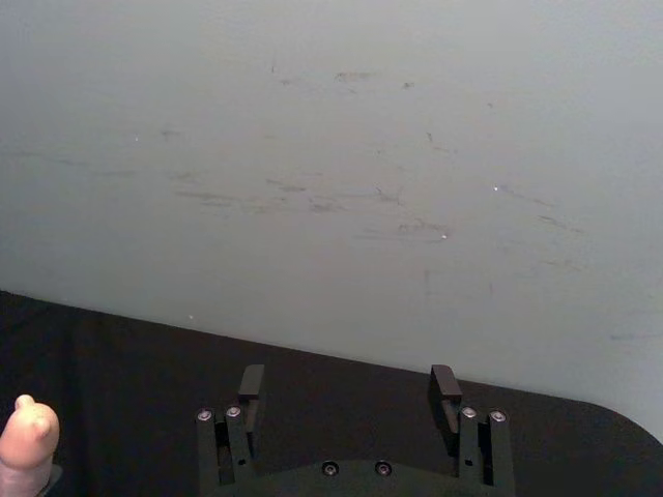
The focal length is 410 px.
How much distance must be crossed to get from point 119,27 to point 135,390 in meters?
0.330

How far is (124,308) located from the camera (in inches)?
18.97

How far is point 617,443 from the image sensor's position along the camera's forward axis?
365mm

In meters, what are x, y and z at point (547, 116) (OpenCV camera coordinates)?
(0.178, -0.108, 0.331)

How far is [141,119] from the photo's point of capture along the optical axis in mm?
394

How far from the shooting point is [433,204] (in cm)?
37.4

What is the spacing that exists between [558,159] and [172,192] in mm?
362

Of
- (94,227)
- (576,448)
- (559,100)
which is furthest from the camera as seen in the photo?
(94,227)

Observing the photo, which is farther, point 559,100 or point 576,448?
point 576,448

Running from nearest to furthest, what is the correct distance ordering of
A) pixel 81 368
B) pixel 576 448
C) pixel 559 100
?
pixel 559 100, pixel 576 448, pixel 81 368

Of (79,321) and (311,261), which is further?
(79,321)

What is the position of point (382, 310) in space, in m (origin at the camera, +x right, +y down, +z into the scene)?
(0.055, 0.063, 0.422)

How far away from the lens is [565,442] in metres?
0.360

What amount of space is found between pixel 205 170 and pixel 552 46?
1.042 ft

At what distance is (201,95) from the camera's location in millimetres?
375

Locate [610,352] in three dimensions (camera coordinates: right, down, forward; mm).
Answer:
(276, 102, 397)

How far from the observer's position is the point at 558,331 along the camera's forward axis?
398mm

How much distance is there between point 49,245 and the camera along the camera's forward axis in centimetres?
46.9

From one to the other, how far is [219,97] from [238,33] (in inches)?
2.26

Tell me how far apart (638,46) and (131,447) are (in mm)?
493

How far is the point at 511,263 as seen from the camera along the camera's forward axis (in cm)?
38.1

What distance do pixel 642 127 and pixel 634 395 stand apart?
0.267 metres

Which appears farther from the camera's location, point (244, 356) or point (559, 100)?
point (244, 356)
